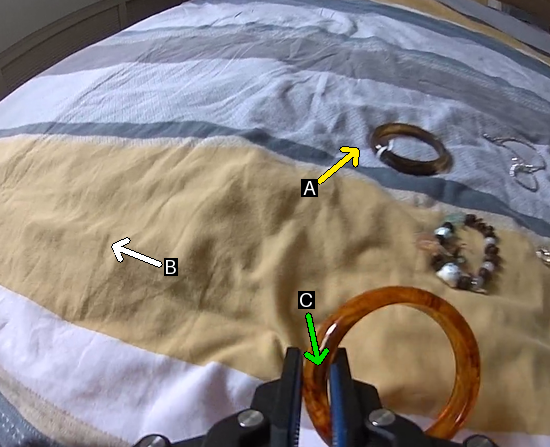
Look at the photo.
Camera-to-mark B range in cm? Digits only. 19.9
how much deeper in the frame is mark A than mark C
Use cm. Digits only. 16.4
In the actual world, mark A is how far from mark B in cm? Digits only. 20.9
